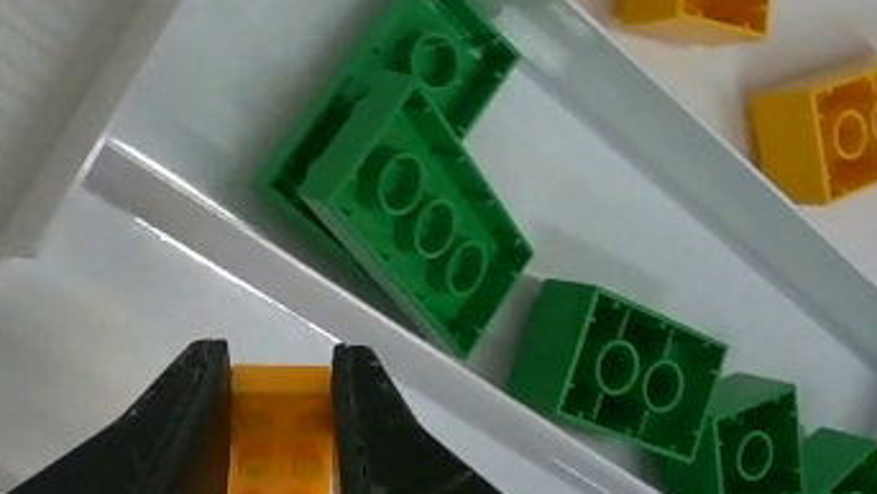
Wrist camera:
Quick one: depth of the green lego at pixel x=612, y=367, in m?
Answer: About 0.242 m.
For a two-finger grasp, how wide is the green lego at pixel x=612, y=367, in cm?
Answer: About 3.1 cm.
